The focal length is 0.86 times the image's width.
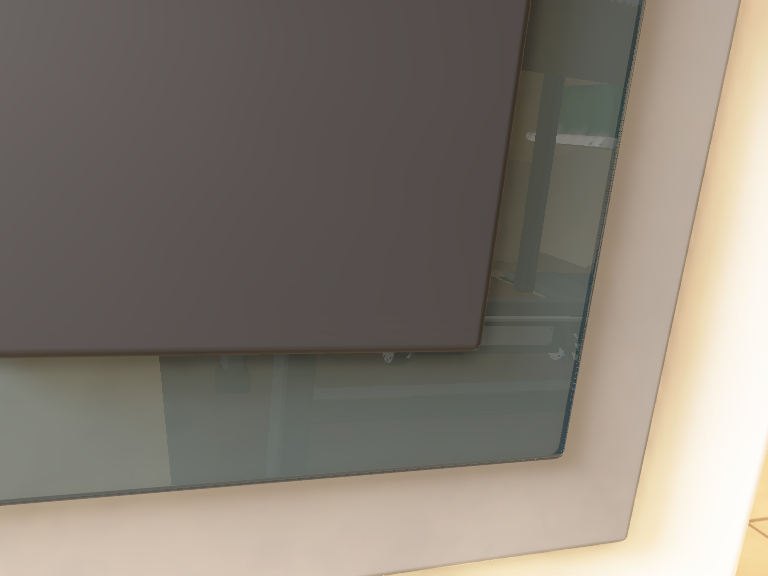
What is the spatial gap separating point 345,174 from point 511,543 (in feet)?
0.700

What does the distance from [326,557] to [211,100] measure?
8.13 inches

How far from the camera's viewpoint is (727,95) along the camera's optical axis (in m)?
0.352

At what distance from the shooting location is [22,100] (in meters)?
0.208

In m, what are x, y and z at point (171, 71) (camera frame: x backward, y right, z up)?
(-0.220, -0.070, 0.072)

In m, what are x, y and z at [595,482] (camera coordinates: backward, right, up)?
(-0.352, 0.112, -0.103)

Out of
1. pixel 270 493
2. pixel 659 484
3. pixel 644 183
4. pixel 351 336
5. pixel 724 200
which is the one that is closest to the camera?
pixel 351 336

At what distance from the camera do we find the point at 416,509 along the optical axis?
1.039 feet

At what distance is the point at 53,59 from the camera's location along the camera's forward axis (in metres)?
0.208

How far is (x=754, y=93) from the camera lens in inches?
14.10

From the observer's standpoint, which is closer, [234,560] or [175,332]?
[175,332]

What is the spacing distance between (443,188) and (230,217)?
0.275ft

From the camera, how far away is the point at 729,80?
0.350 m

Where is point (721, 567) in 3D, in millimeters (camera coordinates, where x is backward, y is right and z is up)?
(-449, 228, -188)

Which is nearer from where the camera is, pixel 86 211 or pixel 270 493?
pixel 86 211

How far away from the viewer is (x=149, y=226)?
230 mm

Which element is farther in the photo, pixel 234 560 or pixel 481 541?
pixel 481 541

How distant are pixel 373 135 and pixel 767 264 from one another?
0.903 feet

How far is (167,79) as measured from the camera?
0.722 feet

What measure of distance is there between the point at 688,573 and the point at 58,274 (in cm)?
42.3

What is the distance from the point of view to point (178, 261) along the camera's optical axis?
9.29 inches

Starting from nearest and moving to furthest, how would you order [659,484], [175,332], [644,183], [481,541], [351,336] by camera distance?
1. [175,332]
2. [351,336]
3. [644,183]
4. [481,541]
5. [659,484]
